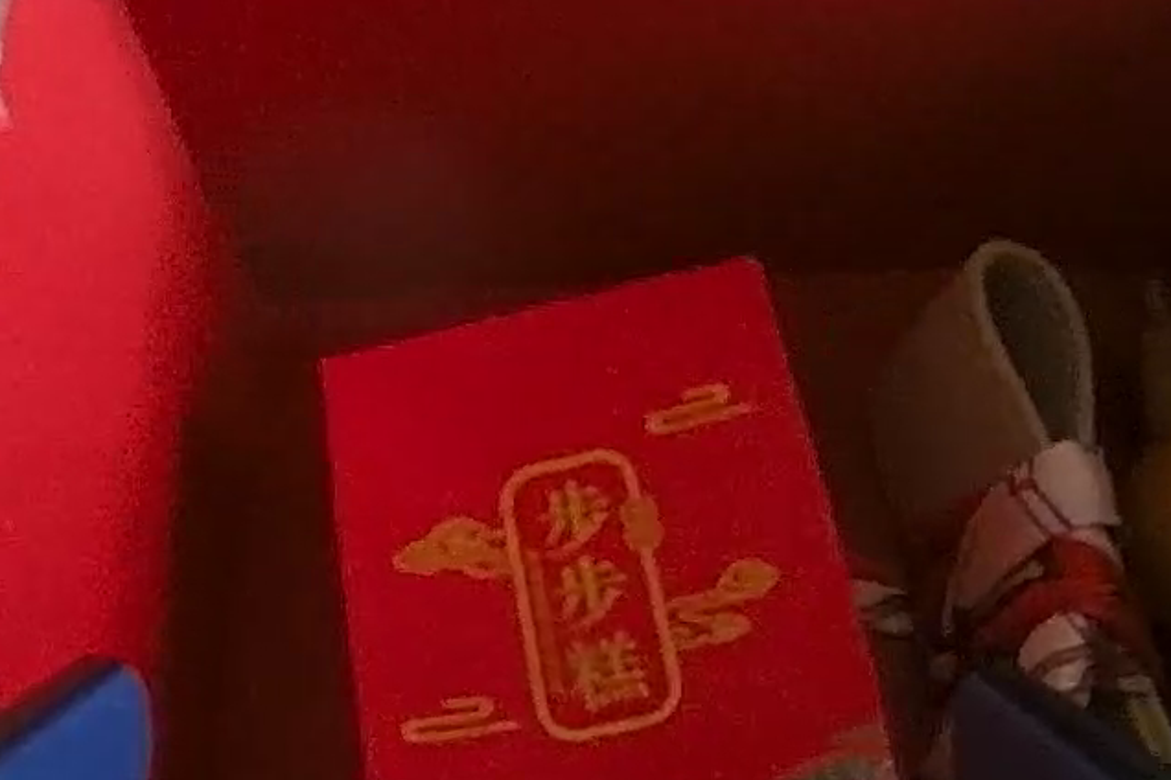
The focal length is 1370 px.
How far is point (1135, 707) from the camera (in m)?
0.204
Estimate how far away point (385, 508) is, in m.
0.226
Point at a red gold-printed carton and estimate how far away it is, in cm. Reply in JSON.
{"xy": [617, 652], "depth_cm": 20.9}
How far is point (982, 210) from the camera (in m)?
0.278
